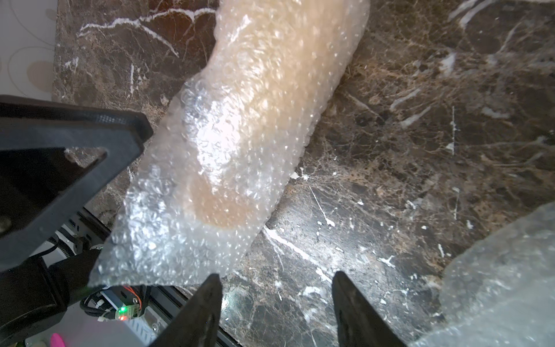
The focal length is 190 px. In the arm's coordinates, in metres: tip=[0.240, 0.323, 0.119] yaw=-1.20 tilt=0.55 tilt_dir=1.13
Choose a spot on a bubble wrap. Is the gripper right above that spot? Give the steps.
Bubble wrap: at (224, 152)
Going straight down, the gripper lands at: (319, 219)
Offset right in the picture ~ -0.046 m
Offset up in the picture ~ 0.060 m
Picture right, in the arm's axes = (cos(yaw), sin(yaw)) = (cos(-1.20), sin(-1.20)) = (0.362, -0.932)
Picture up, in the arm's axes = (-sin(yaw), cos(yaw)) = (0.932, 0.362)
Move = offset right * picture right + offset up * picture up = -0.046 * (0.362, -0.932) + 0.060 * (0.932, 0.362) = (0.039, 0.065) m
New position = tip + move = (0.240, 0.323) + (0.039, 0.065) = (0.279, 0.388) m
Length of the move = sqrt(0.039**2 + 0.065**2) = 0.076 m
Lined up (within 0.02 m)? 0.076 >= 0.02, so no
